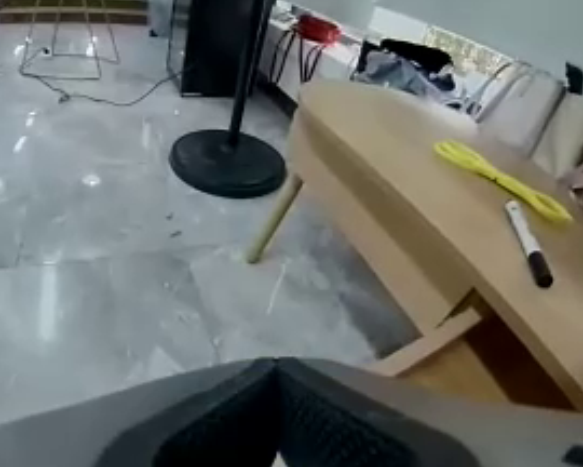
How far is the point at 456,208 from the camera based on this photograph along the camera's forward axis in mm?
345

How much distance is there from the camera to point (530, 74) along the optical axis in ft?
2.059

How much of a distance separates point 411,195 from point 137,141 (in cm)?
104.8

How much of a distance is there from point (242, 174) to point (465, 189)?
2.422 ft

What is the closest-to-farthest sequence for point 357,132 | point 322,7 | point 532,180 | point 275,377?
1. point 275,377
2. point 357,132
3. point 532,180
4. point 322,7

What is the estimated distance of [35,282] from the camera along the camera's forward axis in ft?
1.926

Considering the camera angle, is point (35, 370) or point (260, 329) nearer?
point (35, 370)

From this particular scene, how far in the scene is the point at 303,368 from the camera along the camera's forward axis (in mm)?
105

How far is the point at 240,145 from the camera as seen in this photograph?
44.27 inches

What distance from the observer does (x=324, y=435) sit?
8.6 centimetres

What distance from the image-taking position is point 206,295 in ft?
2.315

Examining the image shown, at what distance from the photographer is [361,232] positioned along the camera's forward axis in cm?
44.9

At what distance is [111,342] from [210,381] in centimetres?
58.7

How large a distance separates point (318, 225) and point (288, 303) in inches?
12.54

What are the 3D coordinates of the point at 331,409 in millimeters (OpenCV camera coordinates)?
(11, 48, 84)

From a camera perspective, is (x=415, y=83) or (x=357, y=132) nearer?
(x=357, y=132)

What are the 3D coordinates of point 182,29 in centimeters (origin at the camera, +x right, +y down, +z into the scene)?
(-50.6, -95.3, 129.9)

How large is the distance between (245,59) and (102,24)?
238.5 cm

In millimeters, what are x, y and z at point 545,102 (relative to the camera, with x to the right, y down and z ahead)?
(550, -267, 572)

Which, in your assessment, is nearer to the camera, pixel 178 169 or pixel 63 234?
pixel 63 234

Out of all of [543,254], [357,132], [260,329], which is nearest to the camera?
[543,254]

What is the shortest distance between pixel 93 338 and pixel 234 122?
2.502 ft

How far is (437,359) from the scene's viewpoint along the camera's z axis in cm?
32.0
